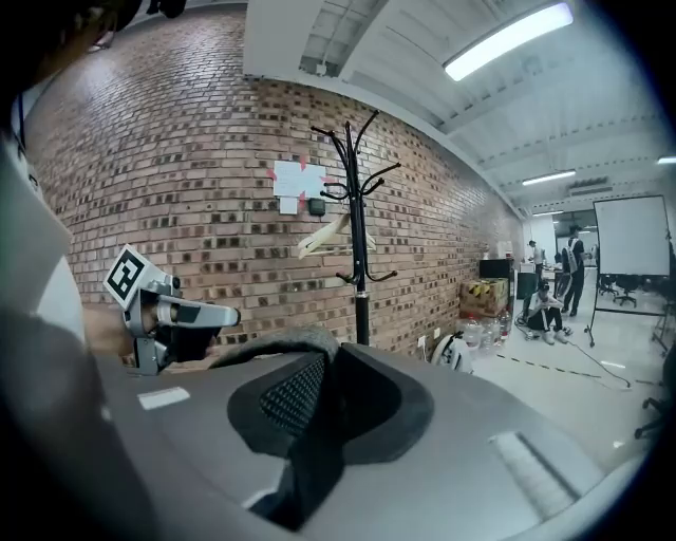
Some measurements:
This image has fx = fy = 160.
**What distance is the curved strap at <268, 343> from the camera at?**
Approximately 10 centimeters.

**How much farther away does the spot at pixel <476, 325> sit than the spot at pixel <305, 267>?**
Around 43 centimeters deeper.

**I want the one farther from the camera, the spot at pixel <400, 189> or the spot at pixel <338, 157>.**
The spot at pixel <400, 189>, I'd say.

**Say how far the spot at pixel <305, 267> is from the curved strap at <268, 343>.**
74 centimeters or so.

